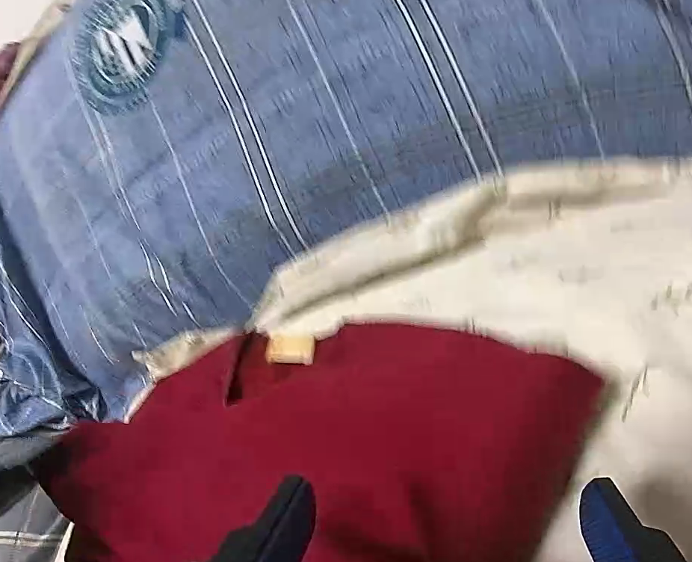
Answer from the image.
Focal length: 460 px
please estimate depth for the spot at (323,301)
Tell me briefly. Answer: Its depth is about 13.7 in.
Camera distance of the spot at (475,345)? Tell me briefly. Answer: The camera is 7.8 in from the spot at (475,345).
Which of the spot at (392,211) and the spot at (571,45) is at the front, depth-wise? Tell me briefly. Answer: Pretty sure it's the spot at (571,45).
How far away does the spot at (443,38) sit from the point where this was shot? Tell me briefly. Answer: Close to 10.8 in.
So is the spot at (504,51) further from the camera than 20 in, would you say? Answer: nope
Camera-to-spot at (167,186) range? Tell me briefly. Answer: It's about 15.6 in away.
